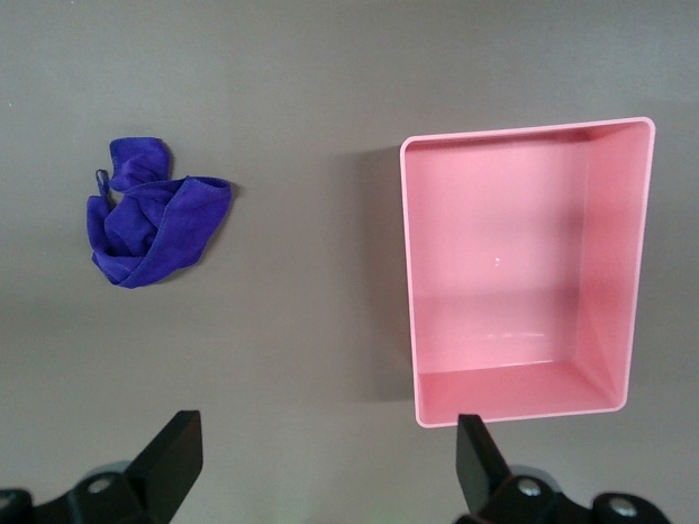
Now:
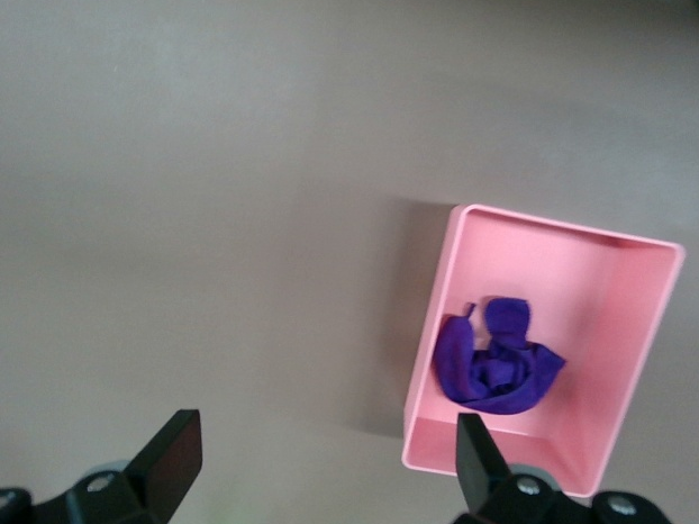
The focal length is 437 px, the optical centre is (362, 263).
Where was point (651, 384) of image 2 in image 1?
[663, 273]
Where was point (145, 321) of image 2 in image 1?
[130, 351]
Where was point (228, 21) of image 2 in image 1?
[106, 19]
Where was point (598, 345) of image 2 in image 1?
[594, 249]
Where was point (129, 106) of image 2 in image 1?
[39, 140]
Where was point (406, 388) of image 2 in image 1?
[409, 347]
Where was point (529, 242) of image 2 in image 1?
[492, 161]
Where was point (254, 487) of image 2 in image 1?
[289, 482]
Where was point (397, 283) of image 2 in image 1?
[367, 244]
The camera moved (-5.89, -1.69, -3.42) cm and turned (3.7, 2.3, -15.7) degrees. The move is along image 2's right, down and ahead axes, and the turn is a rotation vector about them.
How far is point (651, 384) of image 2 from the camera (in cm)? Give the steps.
In image 1: (663, 273)
Lens distortion: small
With the camera's turn undone = (663, 273) rotated by (-3.7, -2.3, 15.7) degrees = (623, 378)
Parallax in x = 623 - 651 = -28 px
Pixels from centre = 623 - 362 = 261 px
Depth = (focal length · move right - pixels from centre · move ahead) / parallax = (437 · (-5.89) - 261 · (-3.42)) / (-28) = (-2573.93 - (-892.62)) / (-28) = -1681.31 / (-28) = 60.0 cm
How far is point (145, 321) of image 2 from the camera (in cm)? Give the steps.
In image 1: (130, 351)
Lens distortion: small
With the camera's turn undone = (130, 351) rotated by (-3.7, -2.3, 15.7) degrees = (85, 312)
Parallax in x = 85 - 145 = -60 px
Pixels from centre = 85 - 362 = -277 px
Depth = (focal length · move right - pixels from centre · move ahead) / parallax = (437 · (-5.89) - (-277) · (-3.42)) / (-60) = (-2573.93 - 947.34) / (-60) = -3521.27 / (-60) = 58.7 cm
